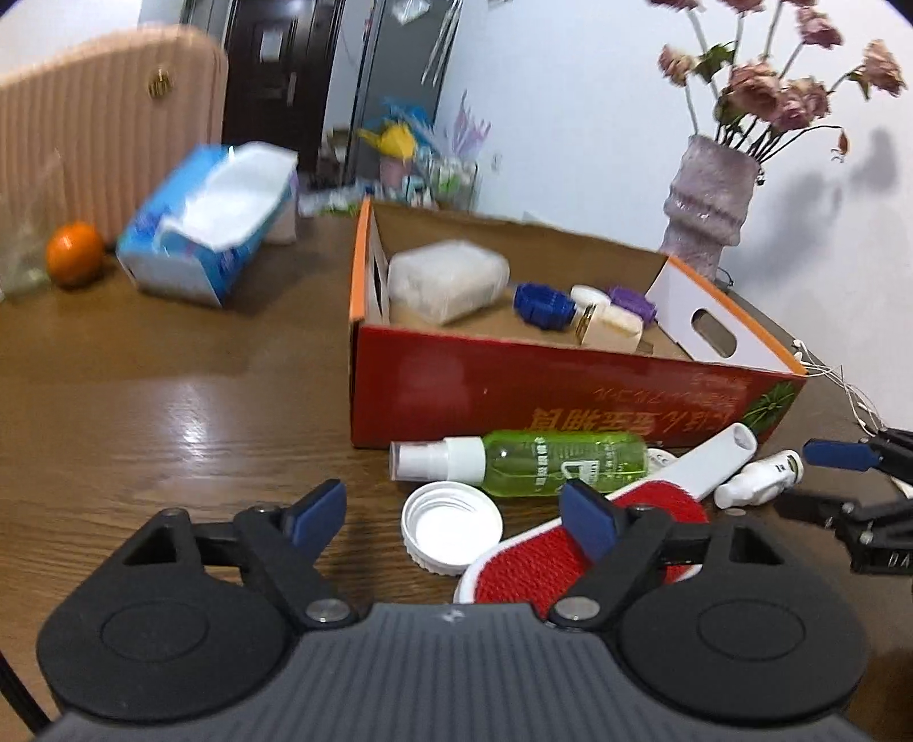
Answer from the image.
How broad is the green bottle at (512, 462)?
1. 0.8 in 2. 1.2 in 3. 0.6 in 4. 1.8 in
2. 1.2 in
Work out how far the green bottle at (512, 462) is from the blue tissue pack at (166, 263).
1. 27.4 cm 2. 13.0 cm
1. 27.4 cm
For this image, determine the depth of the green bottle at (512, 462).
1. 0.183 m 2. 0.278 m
1. 0.183 m
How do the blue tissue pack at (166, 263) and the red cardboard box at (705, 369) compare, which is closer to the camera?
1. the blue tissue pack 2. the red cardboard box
2. the red cardboard box
